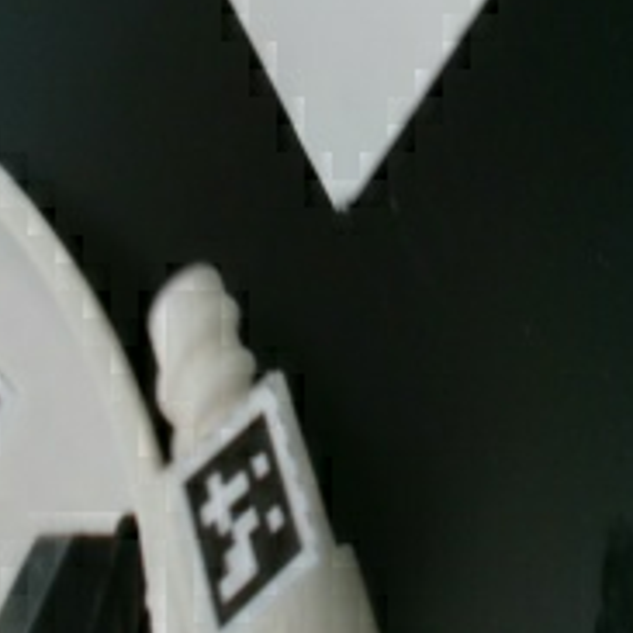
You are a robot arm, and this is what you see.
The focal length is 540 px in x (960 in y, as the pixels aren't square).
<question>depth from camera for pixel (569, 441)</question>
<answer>16.4 cm.</answer>
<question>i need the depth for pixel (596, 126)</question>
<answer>17.8 cm.</answer>
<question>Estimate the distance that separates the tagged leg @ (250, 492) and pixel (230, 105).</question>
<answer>7.5 cm.</answer>
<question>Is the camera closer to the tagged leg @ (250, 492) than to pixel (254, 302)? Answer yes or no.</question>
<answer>Yes.</answer>
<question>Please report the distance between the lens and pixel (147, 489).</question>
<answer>13.7 cm.</answer>
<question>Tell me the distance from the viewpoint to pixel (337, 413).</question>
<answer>15.9 cm.</answer>
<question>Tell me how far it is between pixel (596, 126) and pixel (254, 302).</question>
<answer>11.7 cm.</answer>
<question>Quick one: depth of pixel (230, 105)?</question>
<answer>16.8 cm.</answer>
